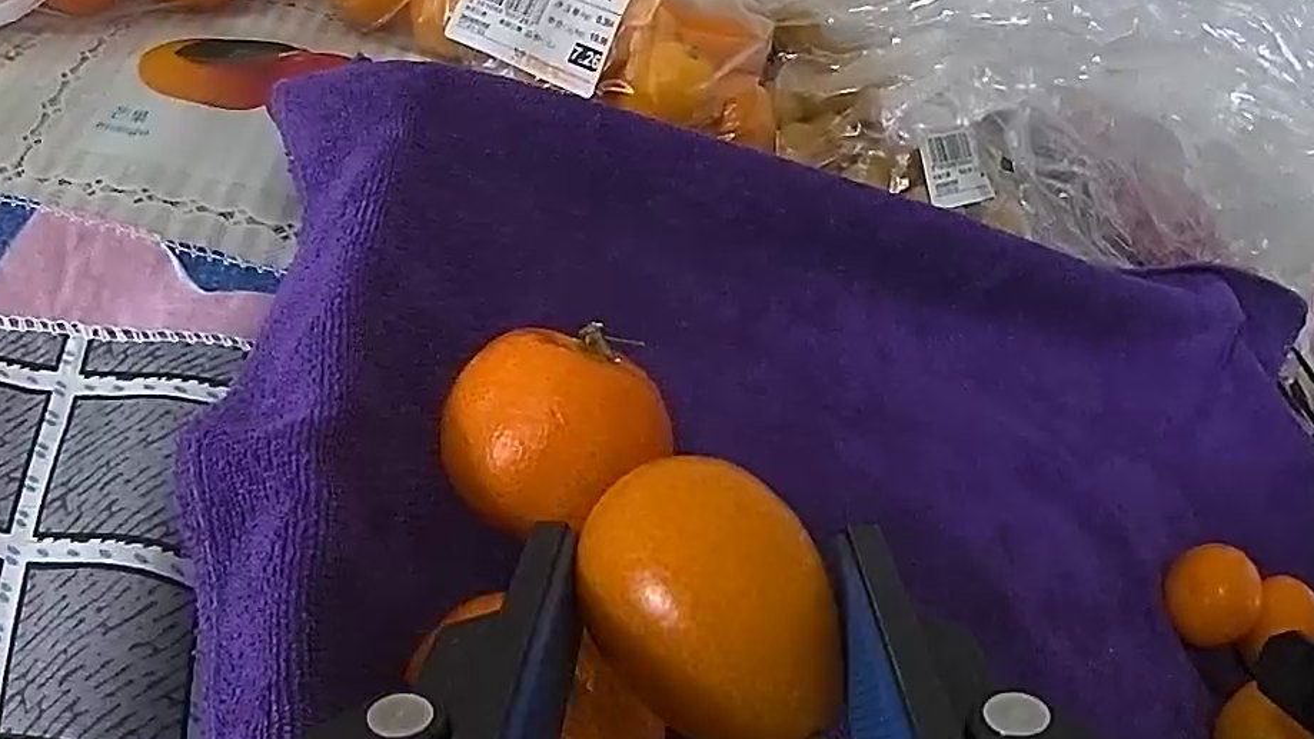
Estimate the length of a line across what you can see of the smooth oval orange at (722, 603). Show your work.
Actual size ≈ 2.9 cm
Endpoints: (626, 681), (807, 536)
Apparent size = √((807 - 626)² + (681 - 536)²) = 232 px
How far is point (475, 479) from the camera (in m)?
0.143
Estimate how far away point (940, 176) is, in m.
0.301
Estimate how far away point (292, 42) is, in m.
0.254
